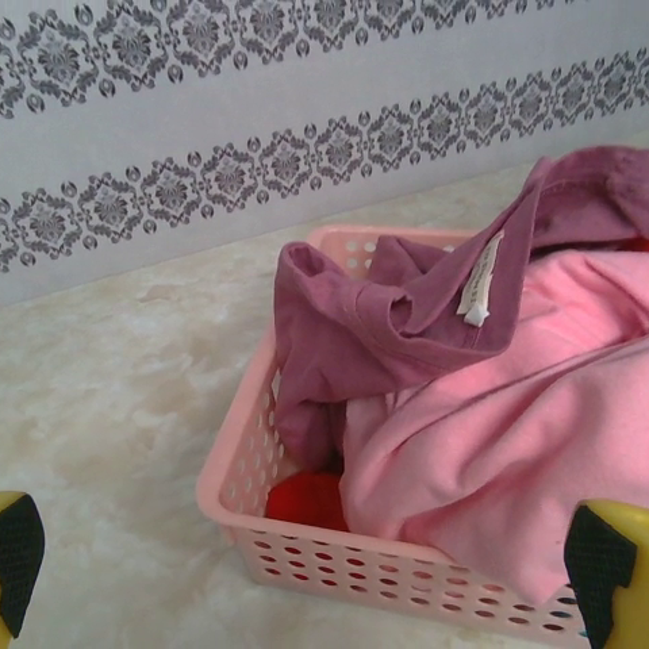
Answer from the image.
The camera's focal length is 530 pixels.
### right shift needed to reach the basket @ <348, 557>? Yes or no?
Yes.

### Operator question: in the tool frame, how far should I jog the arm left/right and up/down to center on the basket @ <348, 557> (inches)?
0.8 in to the right, then 4.7 in down.

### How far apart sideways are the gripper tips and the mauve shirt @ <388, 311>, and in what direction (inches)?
1.3 in to the right.

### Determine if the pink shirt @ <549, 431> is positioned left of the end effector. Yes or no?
No.

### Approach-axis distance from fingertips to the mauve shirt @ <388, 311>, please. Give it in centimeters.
About 12.3 cm.

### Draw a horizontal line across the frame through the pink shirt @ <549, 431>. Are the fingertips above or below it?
Below.

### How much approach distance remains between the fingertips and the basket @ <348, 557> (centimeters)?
About 9.6 cm.

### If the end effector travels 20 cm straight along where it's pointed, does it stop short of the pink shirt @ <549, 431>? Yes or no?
No.

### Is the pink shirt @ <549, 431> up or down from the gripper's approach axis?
Down.

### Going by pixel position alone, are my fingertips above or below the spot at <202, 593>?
Above.

